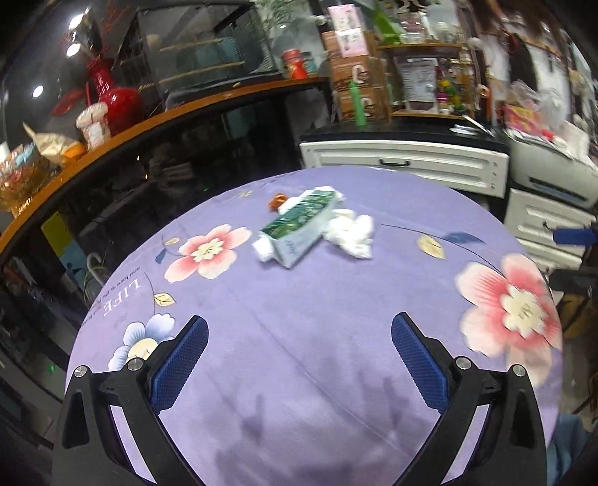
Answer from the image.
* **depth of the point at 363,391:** 14.7 centimeters.
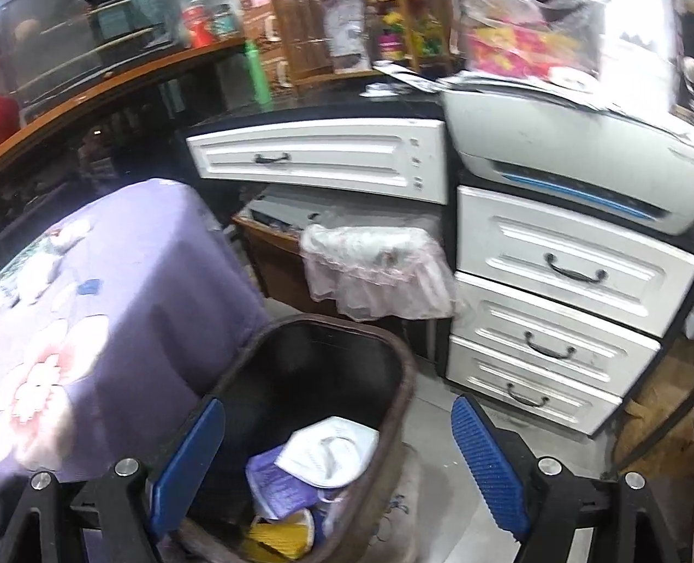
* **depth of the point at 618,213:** 34.7 centimeters.
